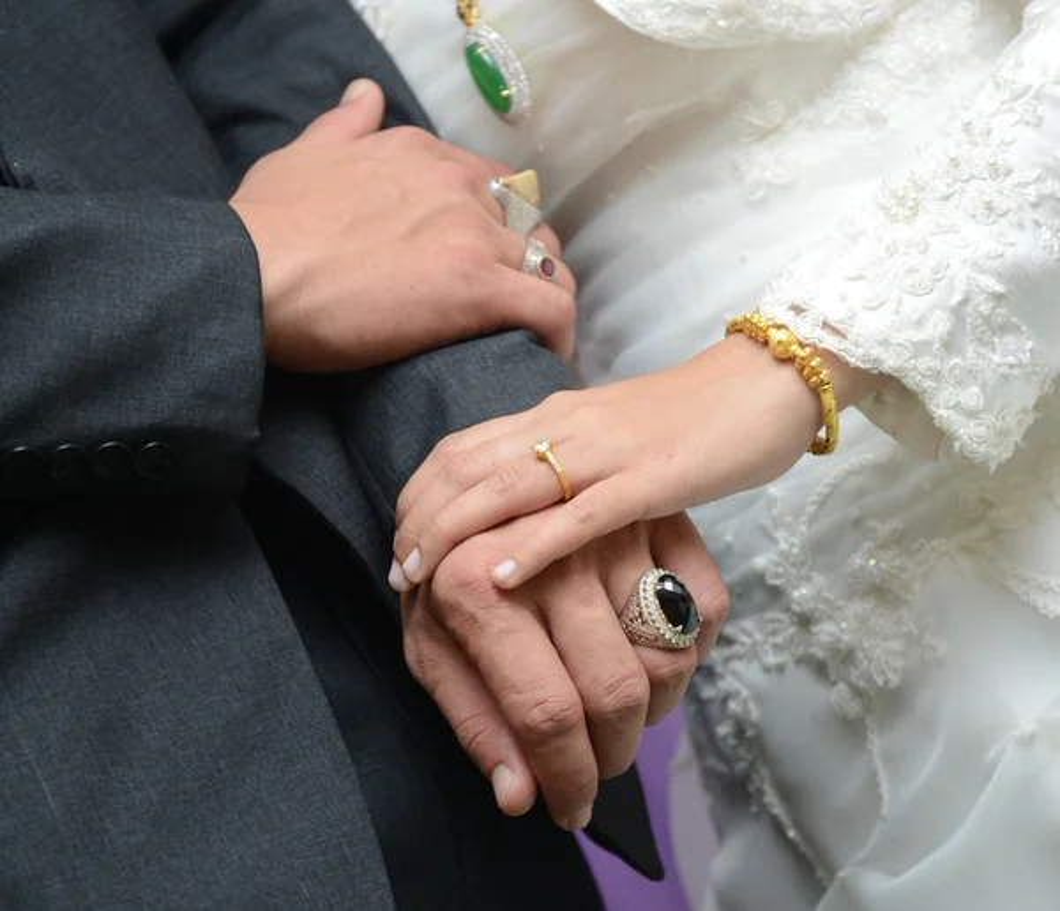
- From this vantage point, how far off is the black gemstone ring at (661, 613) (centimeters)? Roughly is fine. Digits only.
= 62
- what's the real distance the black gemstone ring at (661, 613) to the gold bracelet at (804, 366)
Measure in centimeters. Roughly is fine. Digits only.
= 11
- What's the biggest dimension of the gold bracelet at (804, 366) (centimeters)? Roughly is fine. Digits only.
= 6
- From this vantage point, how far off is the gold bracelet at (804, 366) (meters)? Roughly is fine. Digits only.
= 0.64
